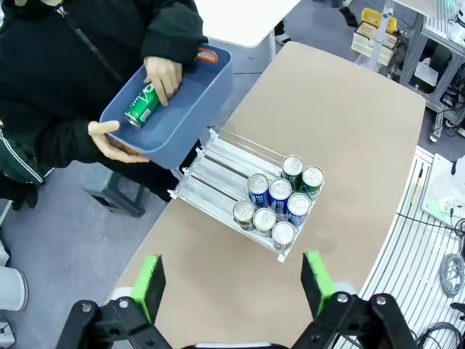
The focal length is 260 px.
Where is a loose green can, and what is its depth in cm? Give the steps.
Pixel: (142, 107)
Edge pixels: (130, 122), (156, 91)
Size in the image = sqrt((156 - 130)^2 + (122 - 91)^2) = 40 px
Real size ≈ 8.8 cm
Depth = focal length * real size / size in the image = 260 * 8.8 / 40 = 57.2 cm
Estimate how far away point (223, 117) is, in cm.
199.3
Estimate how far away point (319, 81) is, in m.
0.85
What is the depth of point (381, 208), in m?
0.66
